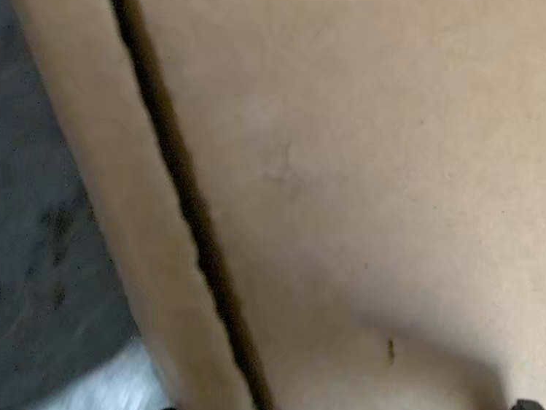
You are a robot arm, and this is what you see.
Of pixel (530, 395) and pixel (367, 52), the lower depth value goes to pixel (367, 52).
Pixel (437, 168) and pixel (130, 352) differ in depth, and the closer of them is pixel (437, 168).
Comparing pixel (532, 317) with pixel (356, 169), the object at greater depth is pixel (532, 317).
